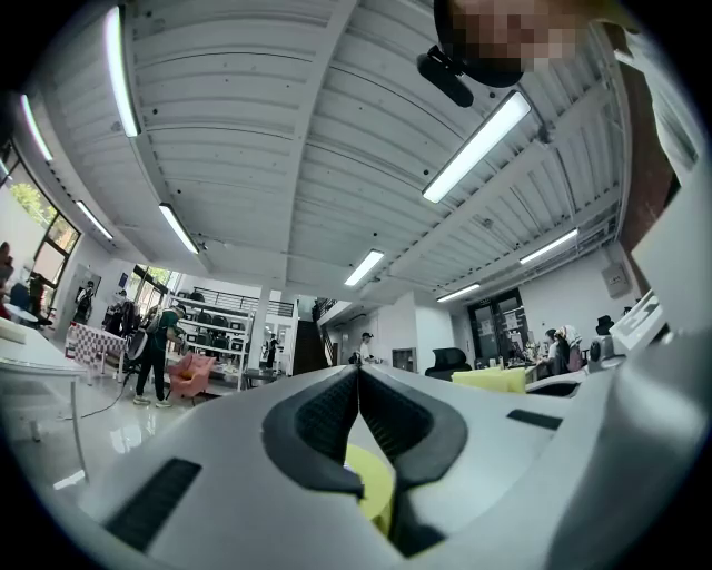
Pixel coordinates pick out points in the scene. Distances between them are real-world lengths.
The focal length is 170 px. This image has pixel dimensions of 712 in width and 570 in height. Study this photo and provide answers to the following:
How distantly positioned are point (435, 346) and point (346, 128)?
4.631 m

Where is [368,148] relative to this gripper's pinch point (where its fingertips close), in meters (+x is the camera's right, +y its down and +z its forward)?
(0.119, -1.327, 1.206)

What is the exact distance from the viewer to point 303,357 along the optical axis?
18.375 ft

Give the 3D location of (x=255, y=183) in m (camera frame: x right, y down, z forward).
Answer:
(-1.153, -1.172, 1.595)

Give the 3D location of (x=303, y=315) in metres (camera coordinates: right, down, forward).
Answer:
(-2.191, 1.315, 6.818)

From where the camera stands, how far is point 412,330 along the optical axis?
159.76 inches

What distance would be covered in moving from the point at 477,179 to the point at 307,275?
3516mm

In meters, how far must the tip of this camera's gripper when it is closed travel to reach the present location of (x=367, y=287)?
4.052

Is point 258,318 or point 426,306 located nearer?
point 258,318

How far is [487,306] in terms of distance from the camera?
4493mm

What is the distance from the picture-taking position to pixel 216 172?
1361 mm

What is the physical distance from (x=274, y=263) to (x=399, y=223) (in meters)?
2.544

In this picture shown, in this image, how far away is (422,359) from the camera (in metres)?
3.671

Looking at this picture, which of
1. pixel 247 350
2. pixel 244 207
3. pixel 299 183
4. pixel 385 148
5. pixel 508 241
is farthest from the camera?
pixel 247 350

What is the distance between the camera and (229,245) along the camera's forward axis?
2260 millimetres

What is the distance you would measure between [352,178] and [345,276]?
2377 millimetres

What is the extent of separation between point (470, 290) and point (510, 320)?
2.245 meters

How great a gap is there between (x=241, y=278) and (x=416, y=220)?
3.880 m

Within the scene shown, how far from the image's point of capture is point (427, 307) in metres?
4.347

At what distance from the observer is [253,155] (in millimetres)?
1288

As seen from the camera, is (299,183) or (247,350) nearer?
(299,183)

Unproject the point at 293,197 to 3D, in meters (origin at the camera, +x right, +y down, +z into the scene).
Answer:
(-0.675, -0.946, 1.645)

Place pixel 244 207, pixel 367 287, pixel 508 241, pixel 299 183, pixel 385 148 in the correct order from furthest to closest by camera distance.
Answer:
pixel 367 287
pixel 508 241
pixel 244 207
pixel 299 183
pixel 385 148

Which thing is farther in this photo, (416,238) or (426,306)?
(426,306)

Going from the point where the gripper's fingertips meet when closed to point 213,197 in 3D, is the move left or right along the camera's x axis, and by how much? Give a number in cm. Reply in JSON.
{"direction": "left", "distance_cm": 188.5}

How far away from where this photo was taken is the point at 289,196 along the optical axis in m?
1.635

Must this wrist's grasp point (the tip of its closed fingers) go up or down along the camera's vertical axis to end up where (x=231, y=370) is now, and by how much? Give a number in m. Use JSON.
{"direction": "down", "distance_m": 1.534}
